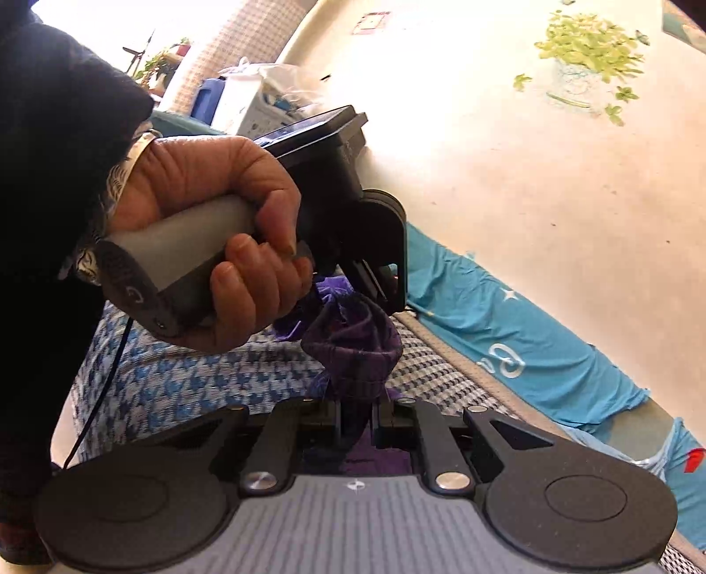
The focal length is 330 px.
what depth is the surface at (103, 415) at 18.0 centimeters or so.
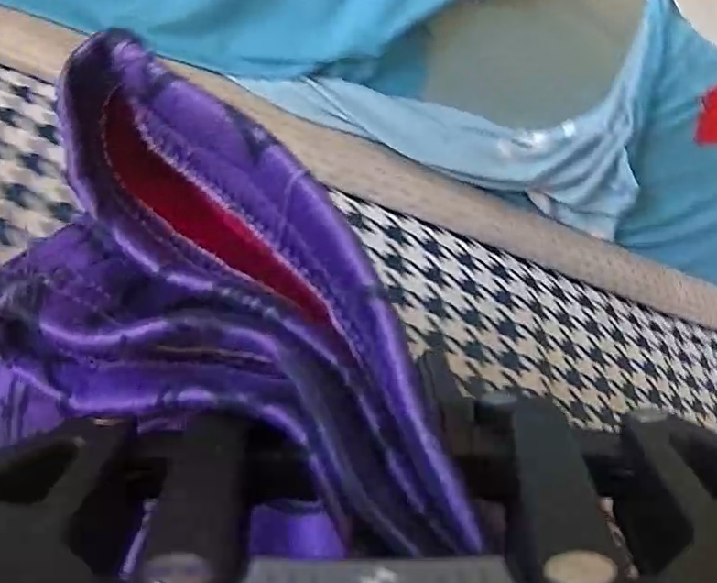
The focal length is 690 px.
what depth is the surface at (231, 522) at 7.5 centimeters or so.
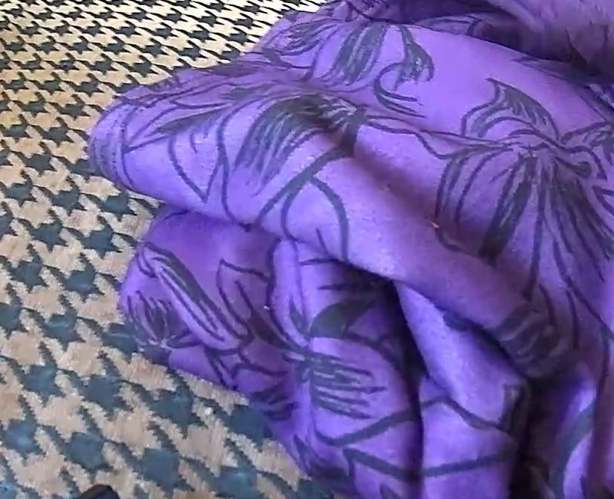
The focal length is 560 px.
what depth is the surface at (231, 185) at 16.4 centimeters or so.
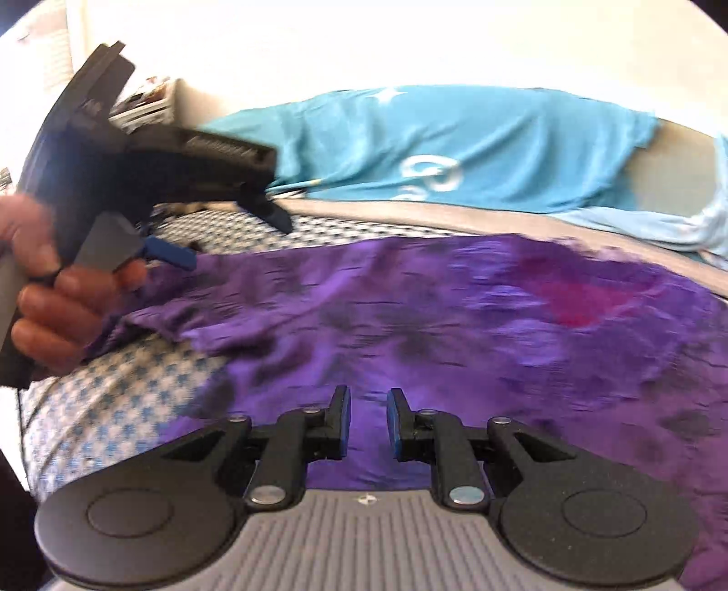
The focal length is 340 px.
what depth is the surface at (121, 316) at 29.8 centimeters or so.
